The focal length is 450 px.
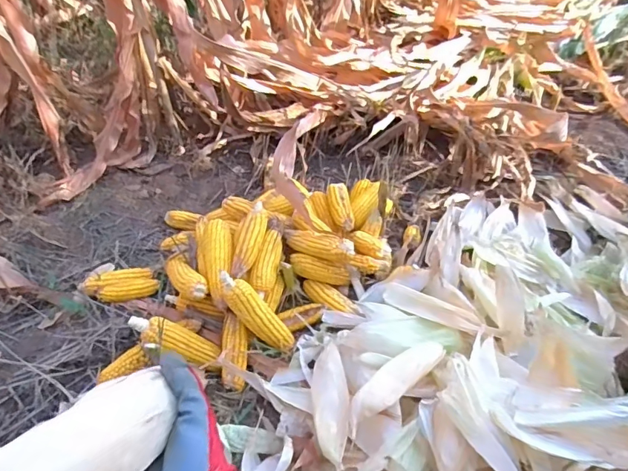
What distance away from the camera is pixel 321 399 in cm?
77.7

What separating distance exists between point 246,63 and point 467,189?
728 millimetres

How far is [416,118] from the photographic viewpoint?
1294 millimetres

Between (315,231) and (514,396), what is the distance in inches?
20.30

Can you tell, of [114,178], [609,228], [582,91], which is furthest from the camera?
[582,91]

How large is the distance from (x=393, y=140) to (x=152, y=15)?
0.76 metres

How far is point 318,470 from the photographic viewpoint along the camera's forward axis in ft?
2.41

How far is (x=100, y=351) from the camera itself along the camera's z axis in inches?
35.73

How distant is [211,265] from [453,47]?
1.27 m

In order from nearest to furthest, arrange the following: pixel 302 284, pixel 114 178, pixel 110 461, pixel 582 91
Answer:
pixel 110 461, pixel 302 284, pixel 114 178, pixel 582 91

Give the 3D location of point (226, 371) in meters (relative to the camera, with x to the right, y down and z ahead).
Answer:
(-0.168, 0.261, 0.872)

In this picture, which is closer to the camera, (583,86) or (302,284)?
(302,284)

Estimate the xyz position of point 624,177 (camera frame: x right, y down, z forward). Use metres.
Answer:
(1.006, -0.189, 1.465)

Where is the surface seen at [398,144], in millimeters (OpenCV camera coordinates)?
(247, -267, 1328)

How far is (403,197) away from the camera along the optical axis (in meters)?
1.31

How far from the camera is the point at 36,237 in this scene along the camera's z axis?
1163 millimetres

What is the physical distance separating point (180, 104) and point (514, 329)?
1347 mm

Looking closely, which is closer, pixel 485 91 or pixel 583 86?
pixel 485 91

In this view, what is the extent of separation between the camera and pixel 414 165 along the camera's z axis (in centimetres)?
131.8

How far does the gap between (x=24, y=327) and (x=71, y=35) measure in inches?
78.12

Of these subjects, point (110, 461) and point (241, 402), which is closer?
point (110, 461)

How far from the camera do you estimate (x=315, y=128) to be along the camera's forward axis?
135.9cm

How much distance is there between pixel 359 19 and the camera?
1795 mm
